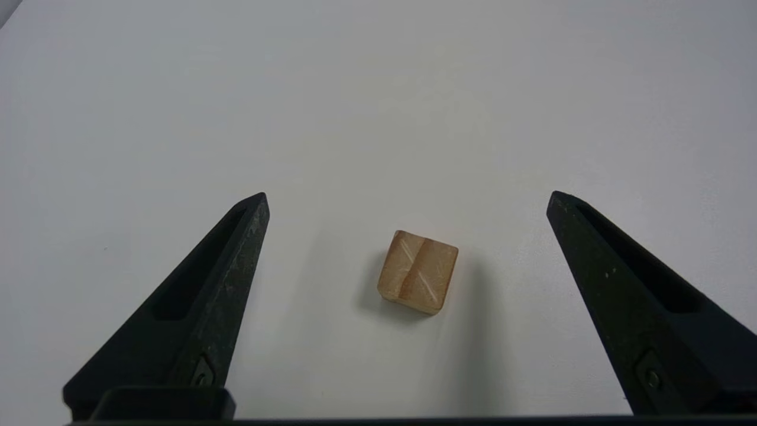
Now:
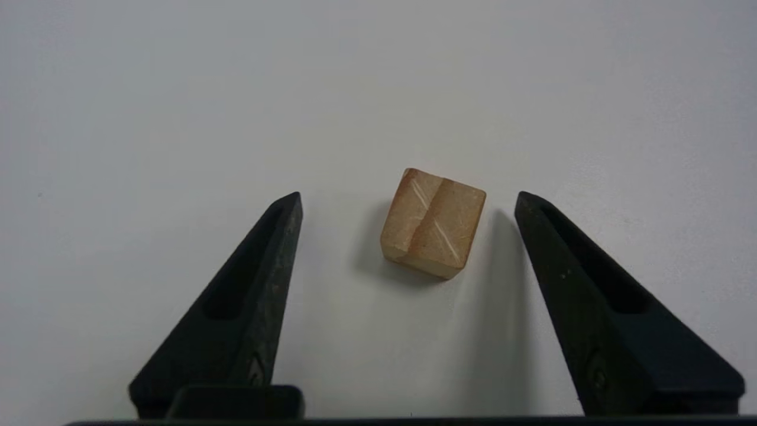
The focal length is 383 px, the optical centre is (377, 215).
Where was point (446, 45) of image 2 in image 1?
[431, 118]
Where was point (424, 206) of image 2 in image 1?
[411, 260]
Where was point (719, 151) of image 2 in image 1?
[654, 206]
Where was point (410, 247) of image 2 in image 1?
[400, 293]
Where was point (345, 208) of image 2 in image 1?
[349, 257]
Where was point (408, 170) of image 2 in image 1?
[398, 232]
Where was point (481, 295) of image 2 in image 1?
[460, 328]
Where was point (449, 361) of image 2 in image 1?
[435, 383]
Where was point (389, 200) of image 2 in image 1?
[384, 254]
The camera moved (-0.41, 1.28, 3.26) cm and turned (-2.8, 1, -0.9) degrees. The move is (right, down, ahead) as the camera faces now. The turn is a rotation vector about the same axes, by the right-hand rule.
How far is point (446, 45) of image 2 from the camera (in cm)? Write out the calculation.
Same point in image 1: (431, 118)
Lens distortion: small
Without the rotation = (431, 118) rotated by (2.8, -1, 0.9) degrees = (427, 99)
Parallax in y = 99 - 45 = 54 px
Pixels from centre = 99 - 215 = -116 px
Depth = (focal length · move down - pixels from centre · move ahead) / parallax = (383 · 1.28 - (-116) · 3.26) / 54 = (490.24 - (-378.16)) / 54 = 868.4 / 54 = 16.1 cm
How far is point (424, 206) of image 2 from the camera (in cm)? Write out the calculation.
Same point in image 1: (411, 260)
Lens distortion: small
Without the rotation = (411, 260) rotated by (2.8, -1, 0.9) degrees = (404, 242)
Parallax in y = 242 - 206 = 36 px
Pixels from centre = 242 - 215 = 27 px
Depth = (focal length · move down - pixels from centre · move ahead) / parallax = (383 · 1.28 - 27 · 3.26) / 36 = (490.24 - 88.02) / 36 = 402.22 / 36 = 11.2 cm
